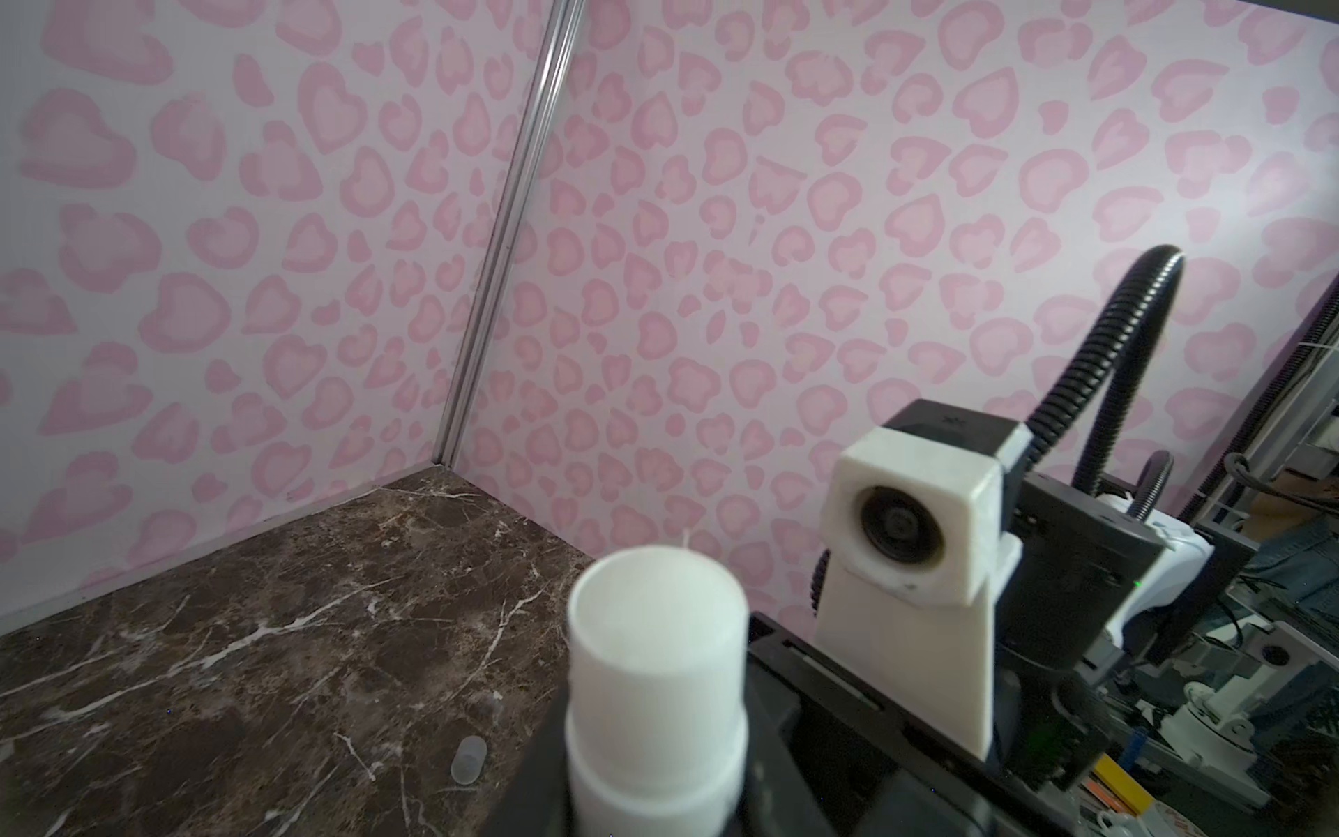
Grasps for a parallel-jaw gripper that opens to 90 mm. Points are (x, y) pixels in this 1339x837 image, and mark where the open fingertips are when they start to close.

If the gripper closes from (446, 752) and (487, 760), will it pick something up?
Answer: Yes

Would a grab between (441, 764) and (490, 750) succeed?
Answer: Yes

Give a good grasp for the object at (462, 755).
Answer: [[444, 753], [487, 767]]

